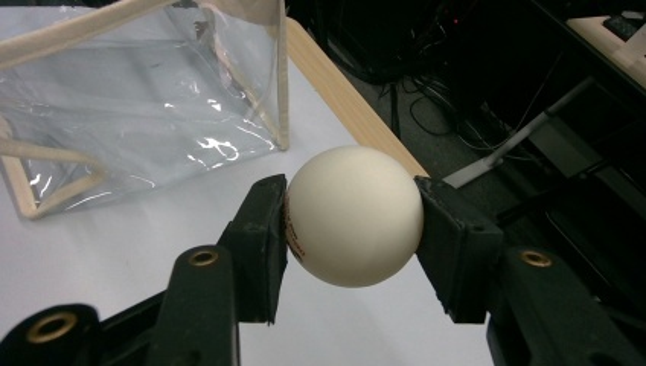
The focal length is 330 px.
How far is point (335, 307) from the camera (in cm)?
30.8
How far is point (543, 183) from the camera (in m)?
1.684
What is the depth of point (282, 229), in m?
0.089
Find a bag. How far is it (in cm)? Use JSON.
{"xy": [143, 80], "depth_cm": 37.9}
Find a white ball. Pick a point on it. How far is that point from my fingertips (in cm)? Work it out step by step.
Where the fingertips would meet: at (348, 202), depth ≈ 11.2 cm
White ball: at (352, 205), depth ≈ 8.4 cm
Ahead = object depth − fingertip depth = 8.4 − 11.2 = -2.8 cm
Right of the fingertips ≈ -0.1 cm
Down from the fingertips ≈ -0.1 cm
Distance = √(ahead² + right² + down²) = √((-2.8)² + (-0.1)² + (-0.1)²) = 2.8 cm
